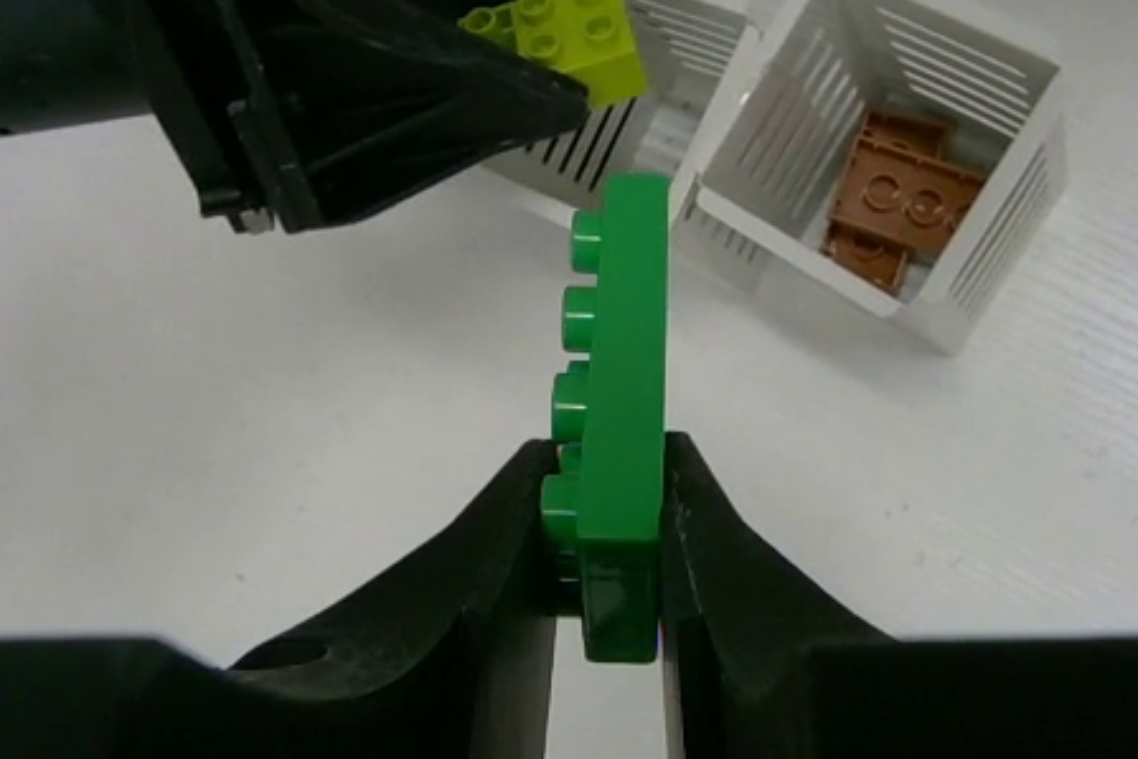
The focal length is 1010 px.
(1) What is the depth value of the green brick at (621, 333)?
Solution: about 13.0 centimetres
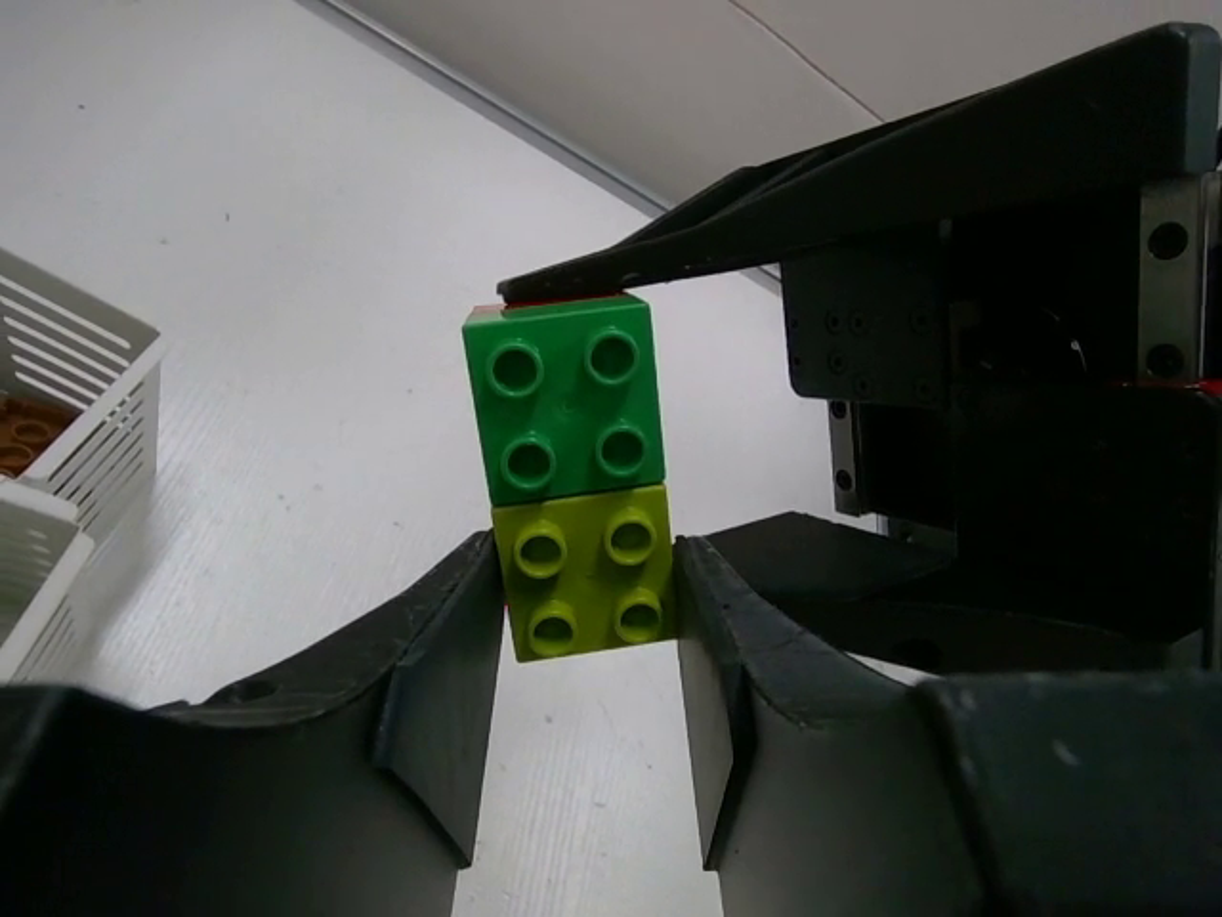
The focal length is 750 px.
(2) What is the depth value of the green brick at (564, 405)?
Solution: about 12.8 centimetres
